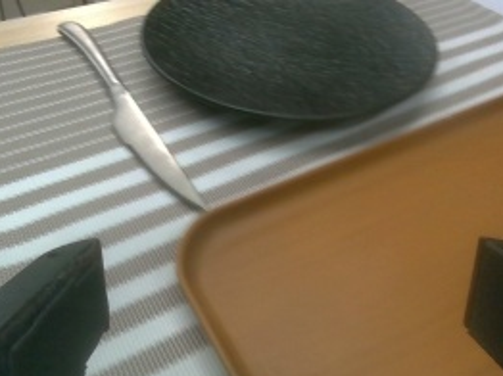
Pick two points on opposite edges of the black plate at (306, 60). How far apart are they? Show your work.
True size ≈ 19.3 cm
Edges: (148, 59), (436, 59)
Size in the image = 436 − 148 = 288 px
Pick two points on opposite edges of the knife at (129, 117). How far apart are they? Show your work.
True size ≈ 2.1 cm
Edges: (114, 129), (141, 110)
Size in the image = √((141 − 114)² + (129 − 110)²) = 33 px
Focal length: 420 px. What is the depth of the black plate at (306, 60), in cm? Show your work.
Depth = focal length × true size / size in the image = 420 × 19.3 / 288 = 28.1 cm
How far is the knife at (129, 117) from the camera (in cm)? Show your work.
Depth = focal length × true size / size in the image = 420 × 2.1 / 33 = 26.7 cm
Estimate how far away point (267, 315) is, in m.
0.179
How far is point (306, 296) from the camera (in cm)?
18.6
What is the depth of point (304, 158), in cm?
24.5
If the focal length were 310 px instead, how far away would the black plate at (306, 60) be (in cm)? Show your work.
Depth = focal length × true size / size in the image = 310 × 19.3 / 288 = 20.8 cm
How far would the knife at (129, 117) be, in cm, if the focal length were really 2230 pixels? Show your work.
Depth = focal length × true size / size in the image = 2230 × 2.1 / 33 = 141.9 cm
